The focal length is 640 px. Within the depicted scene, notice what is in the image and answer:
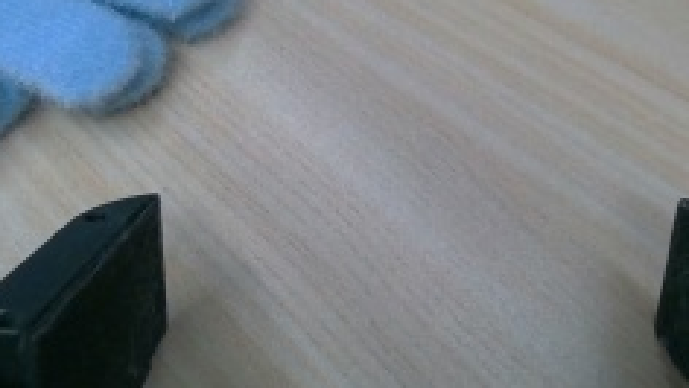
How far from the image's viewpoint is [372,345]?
102mm

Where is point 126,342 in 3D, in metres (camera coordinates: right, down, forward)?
(-0.027, 0.018, 0.078)

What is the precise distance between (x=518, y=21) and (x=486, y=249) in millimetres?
53

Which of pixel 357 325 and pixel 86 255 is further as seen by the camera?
pixel 357 325

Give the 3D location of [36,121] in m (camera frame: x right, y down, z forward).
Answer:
(-0.060, -0.014, 0.123)

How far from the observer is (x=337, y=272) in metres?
0.108

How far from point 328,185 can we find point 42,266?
5.6cm

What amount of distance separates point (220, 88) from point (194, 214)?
28mm

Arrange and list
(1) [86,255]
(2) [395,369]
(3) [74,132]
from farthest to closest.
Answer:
(3) [74,132] → (2) [395,369] → (1) [86,255]

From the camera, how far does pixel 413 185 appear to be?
11.6 cm

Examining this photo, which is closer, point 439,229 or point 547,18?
point 439,229

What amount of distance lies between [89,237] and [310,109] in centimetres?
5.8

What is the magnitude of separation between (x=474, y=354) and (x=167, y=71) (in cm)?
8.0

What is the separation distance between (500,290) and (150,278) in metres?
0.057

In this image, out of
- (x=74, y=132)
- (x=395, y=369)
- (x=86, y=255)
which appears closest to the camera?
(x=86, y=255)

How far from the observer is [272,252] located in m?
0.110

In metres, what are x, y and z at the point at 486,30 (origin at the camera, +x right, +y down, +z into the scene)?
(0.030, -0.034, 0.133)

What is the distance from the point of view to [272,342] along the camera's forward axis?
0.336 ft

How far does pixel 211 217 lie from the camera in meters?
0.113

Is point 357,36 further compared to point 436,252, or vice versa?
point 357,36

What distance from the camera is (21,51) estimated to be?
4.63 inches

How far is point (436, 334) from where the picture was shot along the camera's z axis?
10.3 centimetres

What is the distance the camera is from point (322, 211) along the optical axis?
4.46 inches
